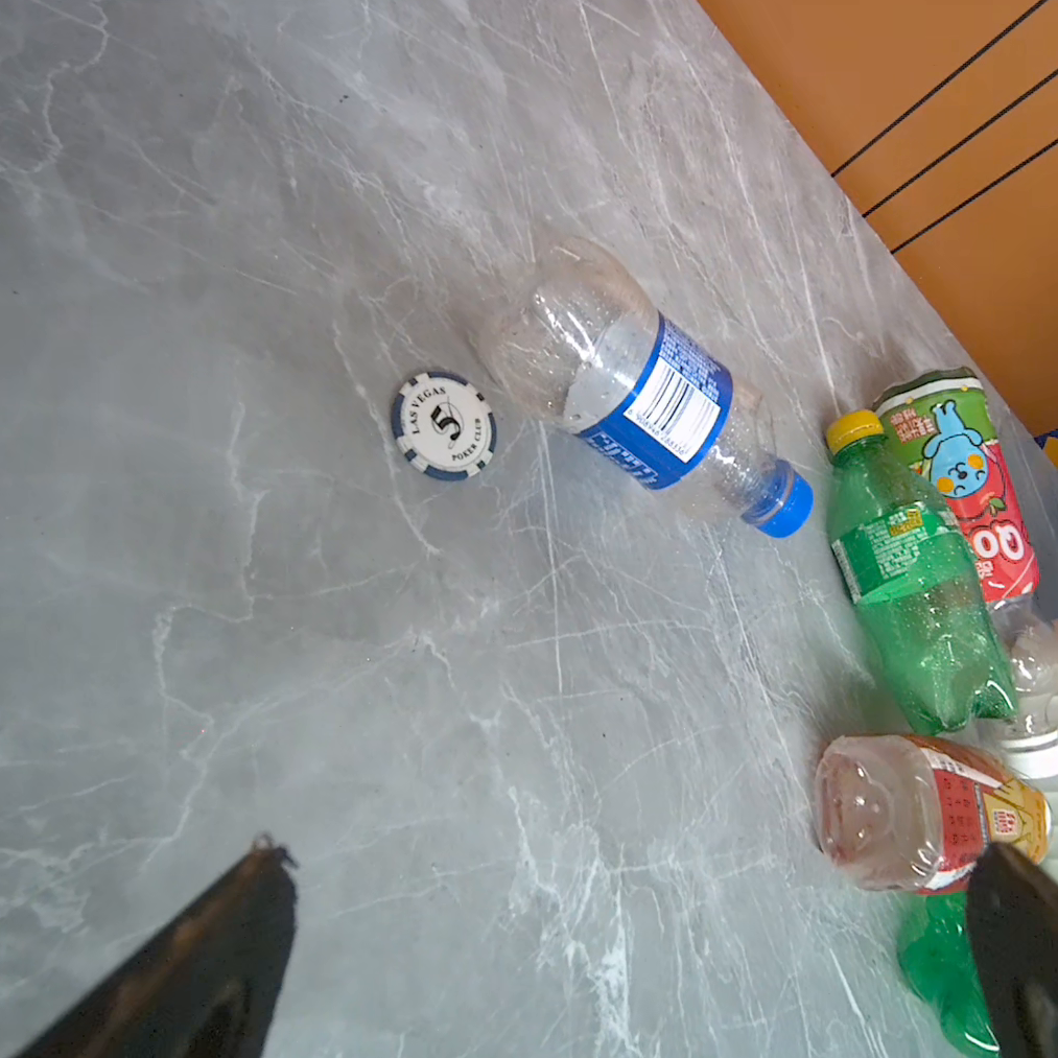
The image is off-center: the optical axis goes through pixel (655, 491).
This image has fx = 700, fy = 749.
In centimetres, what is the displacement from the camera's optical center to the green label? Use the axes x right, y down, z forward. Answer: (12.6, 3.2, 34.4)
